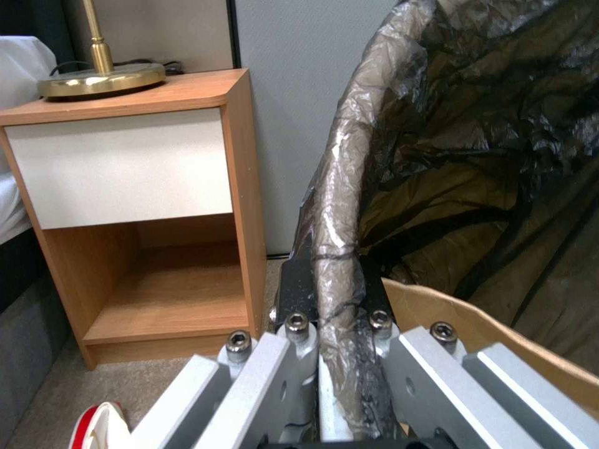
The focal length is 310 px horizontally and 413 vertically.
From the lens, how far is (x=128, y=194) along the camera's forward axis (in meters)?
0.520

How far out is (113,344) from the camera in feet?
2.182

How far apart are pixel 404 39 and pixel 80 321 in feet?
2.408

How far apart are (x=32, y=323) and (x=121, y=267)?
20.2cm

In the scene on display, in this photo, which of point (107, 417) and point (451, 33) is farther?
point (107, 417)

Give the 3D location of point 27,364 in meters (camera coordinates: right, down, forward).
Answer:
(-0.524, 0.198, 0.595)

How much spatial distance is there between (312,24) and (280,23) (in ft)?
0.227

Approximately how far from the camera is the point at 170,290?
2.451 ft

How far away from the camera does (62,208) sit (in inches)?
20.83

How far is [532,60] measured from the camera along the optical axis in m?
0.170

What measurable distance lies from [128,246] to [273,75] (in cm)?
50.5

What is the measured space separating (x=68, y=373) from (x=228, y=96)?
1.878ft

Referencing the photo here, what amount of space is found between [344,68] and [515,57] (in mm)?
572

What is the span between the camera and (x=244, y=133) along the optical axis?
0.615 meters

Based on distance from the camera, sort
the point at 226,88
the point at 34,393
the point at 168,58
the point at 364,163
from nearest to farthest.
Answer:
1. the point at 364,163
2. the point at 226,88
3. the point at 34,393
4. the point at 168,58

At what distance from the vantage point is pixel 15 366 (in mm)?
562

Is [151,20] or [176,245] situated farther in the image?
[176,245]

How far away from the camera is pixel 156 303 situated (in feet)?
2.348

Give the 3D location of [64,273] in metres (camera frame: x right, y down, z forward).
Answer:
(-0.456, 0.066, 0.597)

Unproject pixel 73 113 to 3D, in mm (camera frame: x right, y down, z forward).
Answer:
(-337, -129, 459)

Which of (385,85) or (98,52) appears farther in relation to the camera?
(98,52)

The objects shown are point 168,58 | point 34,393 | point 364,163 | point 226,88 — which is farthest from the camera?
point 168,58

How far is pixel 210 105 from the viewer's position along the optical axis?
47.0 cm
